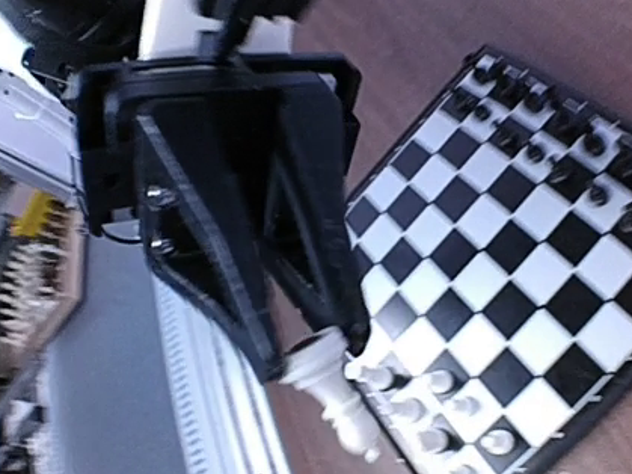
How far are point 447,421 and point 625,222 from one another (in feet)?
0.573

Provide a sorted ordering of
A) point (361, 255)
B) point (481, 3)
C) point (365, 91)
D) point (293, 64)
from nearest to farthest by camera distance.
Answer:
point (293, 64)
point (361, 255)
point (481, 3)
point (365, 91)

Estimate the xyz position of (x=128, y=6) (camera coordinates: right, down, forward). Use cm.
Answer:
(-7.9, -9.3, 18.8)

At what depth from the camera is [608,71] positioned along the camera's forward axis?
1.116ft

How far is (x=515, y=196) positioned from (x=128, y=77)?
281mm

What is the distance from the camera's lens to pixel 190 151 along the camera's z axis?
0.131 meters

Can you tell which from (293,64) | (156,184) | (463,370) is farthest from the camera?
(463,370)

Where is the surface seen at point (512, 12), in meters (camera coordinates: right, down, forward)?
(0.180, -0.213, 0.426)

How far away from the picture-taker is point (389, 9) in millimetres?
546

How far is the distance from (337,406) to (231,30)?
4.33 inches

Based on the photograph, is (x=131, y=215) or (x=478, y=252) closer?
(x=131, y=215)

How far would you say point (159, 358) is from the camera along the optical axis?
0.584 meters

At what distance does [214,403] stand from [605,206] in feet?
1.306

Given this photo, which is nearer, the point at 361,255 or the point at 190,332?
the point at 361,255

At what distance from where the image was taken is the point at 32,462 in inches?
30.13

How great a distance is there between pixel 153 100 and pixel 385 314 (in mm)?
280

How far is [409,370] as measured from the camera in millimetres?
351

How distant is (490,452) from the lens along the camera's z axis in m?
0.288

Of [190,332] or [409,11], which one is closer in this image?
[409,11]

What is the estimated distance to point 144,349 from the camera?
61.2 cm

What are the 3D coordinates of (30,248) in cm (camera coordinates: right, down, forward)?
(-57.9, 2.4, 93.2)

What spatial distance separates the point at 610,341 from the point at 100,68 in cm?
29.4

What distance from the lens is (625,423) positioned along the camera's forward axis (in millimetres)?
254
